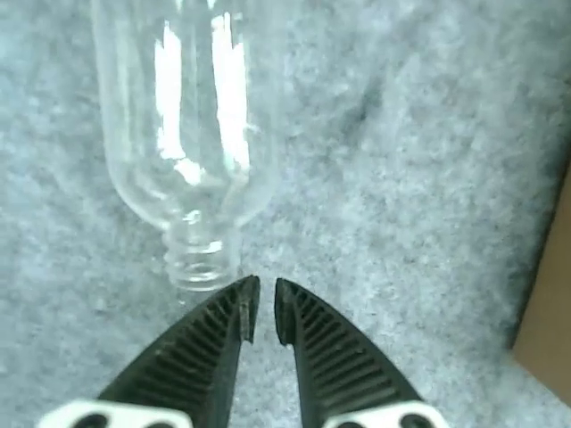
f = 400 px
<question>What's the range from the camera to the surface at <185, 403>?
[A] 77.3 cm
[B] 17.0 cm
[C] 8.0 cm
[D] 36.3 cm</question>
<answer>[C] 8.0 cm</answer>
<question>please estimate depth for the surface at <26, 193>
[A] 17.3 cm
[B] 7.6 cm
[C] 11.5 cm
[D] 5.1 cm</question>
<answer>[C] 11.5 cm</answer>
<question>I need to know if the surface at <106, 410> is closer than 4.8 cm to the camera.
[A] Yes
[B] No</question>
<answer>[B] No</answer>
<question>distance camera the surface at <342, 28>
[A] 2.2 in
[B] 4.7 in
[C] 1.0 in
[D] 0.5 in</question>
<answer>[B] 4.7 in</answer>
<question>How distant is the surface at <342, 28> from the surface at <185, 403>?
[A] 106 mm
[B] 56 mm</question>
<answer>[A] 106 mm</answer>
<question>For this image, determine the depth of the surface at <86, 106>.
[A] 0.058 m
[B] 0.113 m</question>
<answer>[B] 0.113 m</answer>
